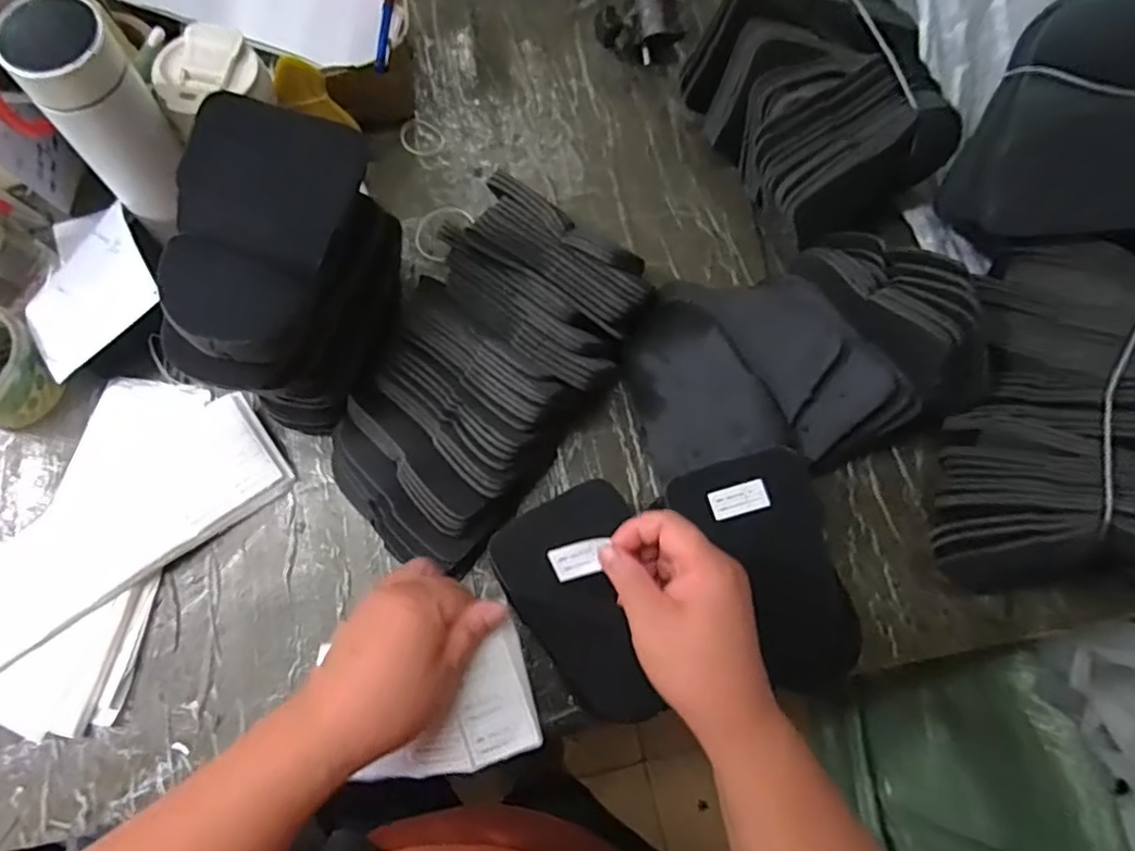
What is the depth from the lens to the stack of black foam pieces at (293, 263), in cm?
45.3
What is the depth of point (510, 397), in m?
0.46
